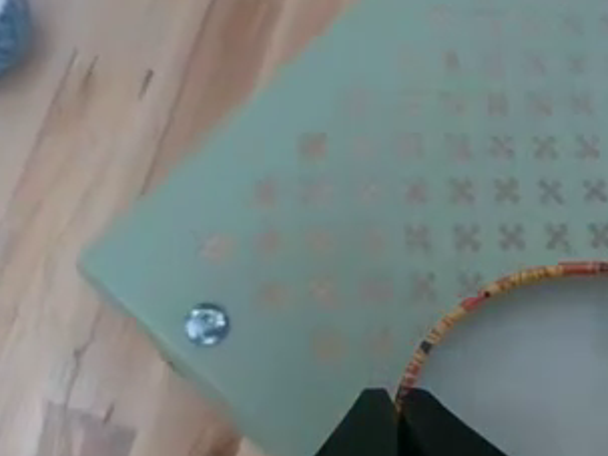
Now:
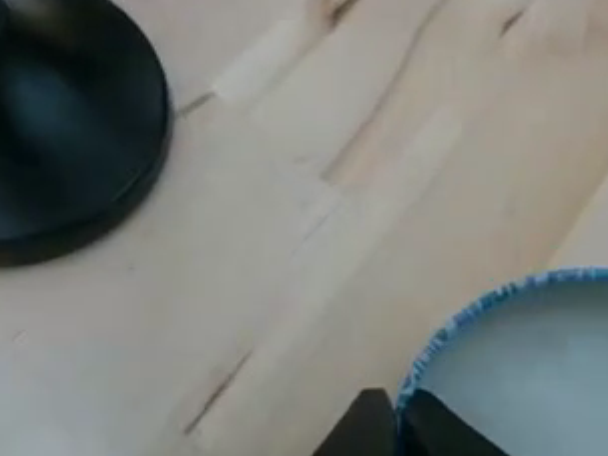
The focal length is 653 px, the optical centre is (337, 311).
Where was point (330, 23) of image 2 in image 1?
out of view
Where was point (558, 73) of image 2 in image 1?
out of view
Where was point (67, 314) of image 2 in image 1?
out of view
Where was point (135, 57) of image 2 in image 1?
out of view
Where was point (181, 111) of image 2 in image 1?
out of view
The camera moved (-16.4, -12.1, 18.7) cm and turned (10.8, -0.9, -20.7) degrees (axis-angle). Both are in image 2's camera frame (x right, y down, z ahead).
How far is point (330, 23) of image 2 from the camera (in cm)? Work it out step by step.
In image 1: out of view, so can't triangulate
Estimated depth: about 17.6 cm
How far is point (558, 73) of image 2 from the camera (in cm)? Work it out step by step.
In image 1: out of view, so can't triangulate
Estimated depth: about 18.8 cm
